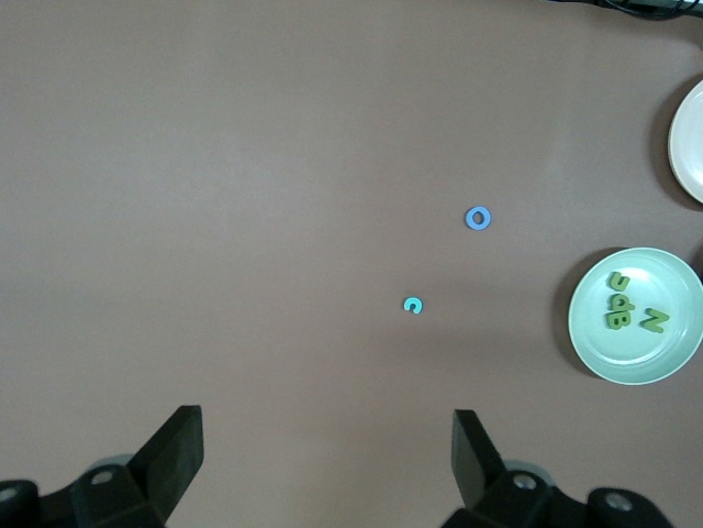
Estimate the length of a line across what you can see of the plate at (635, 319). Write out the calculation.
Real size: about 19.6 cm
Opposite edges: (635, 249), (635, 384)
Size in the image = 384 - 249 = 135 px
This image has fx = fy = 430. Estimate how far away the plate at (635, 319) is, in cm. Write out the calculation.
Distance from the camera = focal length * real size / size in the image = 430 * 19.6 / 135 = 62.4 cm
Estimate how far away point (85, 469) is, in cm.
63.8
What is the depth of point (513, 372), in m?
0.629
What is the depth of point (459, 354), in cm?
62.7
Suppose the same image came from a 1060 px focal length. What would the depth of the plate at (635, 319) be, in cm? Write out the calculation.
Distance from the camera = focal length * real size / size in the image = 1060 * 19.6 / 135 = 153.9 cm
